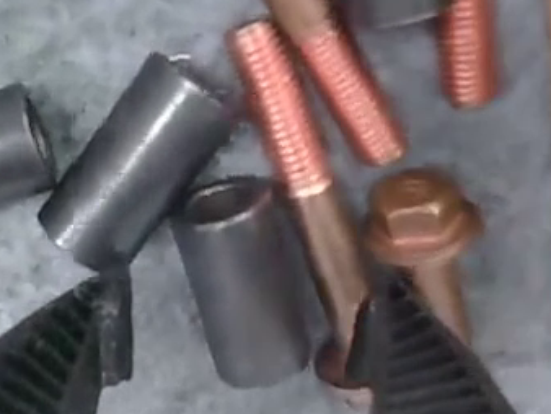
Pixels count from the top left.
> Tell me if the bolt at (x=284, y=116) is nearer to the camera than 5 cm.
no
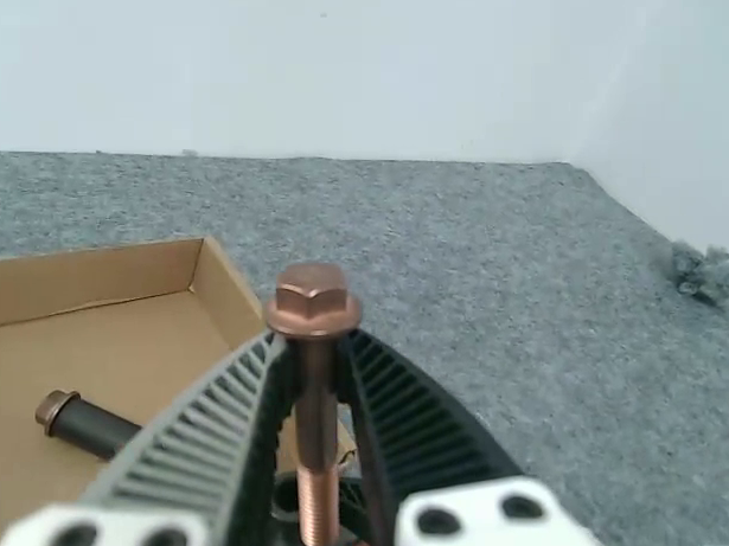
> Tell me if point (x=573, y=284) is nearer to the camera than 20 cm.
no
